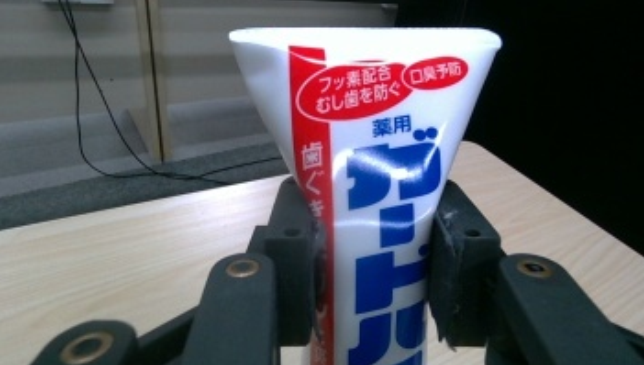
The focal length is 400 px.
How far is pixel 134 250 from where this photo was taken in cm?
35.2

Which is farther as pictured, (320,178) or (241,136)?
(241,136)

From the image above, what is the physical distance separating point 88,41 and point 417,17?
1.00m

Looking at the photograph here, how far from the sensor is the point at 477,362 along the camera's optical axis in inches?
12.29

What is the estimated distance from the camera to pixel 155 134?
1.45 meters

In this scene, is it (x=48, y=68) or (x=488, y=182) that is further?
(x=48, y=68)

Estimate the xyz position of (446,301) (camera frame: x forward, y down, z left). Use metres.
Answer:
(0.080, 0.024, -0.025)

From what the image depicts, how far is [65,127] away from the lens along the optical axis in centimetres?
125.9

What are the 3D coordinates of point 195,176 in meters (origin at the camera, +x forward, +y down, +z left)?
(1.513, -0.021, 0.477)

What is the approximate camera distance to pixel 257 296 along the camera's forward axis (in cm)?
6.3

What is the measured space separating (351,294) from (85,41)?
4.383ft

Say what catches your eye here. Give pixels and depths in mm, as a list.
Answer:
- white toothpaste tube (380,199): 82 mm

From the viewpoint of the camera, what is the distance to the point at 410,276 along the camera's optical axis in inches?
3.40

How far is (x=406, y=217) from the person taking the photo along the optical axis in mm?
83

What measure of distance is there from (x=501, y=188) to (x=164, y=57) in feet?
3.84

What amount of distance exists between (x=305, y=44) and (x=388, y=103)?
0.064 ft

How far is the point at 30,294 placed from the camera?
304 mm

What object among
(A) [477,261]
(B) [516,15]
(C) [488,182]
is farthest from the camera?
(B) [516,15]
